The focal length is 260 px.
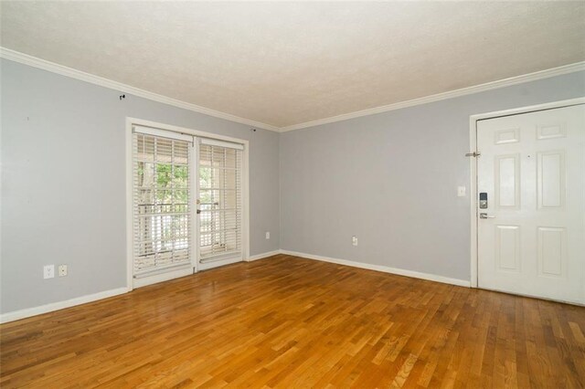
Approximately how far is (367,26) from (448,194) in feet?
8.60

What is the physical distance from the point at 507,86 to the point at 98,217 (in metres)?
5.38

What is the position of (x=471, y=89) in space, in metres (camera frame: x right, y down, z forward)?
(2.39, -1.41, 3.53)

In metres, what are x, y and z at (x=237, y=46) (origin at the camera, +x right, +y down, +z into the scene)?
(-0.52, -1.41, 2.51)

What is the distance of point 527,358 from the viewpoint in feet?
6.71

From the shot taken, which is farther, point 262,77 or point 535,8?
point 262,77

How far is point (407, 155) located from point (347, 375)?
3.28m

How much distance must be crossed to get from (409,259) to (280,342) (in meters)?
2.65

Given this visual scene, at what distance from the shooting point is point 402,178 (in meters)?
4.18

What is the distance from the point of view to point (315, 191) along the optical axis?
523 centimetres

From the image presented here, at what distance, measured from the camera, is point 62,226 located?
299 centimetres

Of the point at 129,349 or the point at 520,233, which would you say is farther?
the point at 520,233

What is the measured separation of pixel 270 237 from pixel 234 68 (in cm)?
346

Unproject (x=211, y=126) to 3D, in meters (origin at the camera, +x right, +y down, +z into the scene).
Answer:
(-1.38, -1.16, 4.50)

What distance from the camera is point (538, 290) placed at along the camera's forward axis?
3.16 m

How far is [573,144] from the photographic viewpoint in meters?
3.00

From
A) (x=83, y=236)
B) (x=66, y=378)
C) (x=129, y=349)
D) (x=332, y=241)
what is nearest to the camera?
(x=66, y=378)

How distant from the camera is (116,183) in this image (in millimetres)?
3418

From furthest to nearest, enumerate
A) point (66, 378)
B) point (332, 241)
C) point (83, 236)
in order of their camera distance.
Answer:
point (332, 241)
point (83, 236)
point (66, 378)

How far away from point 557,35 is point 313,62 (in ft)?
7.20

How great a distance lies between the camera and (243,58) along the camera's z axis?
275 cm

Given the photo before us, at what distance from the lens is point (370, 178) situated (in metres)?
4.52

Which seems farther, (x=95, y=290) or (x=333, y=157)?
(x=333, y=157)
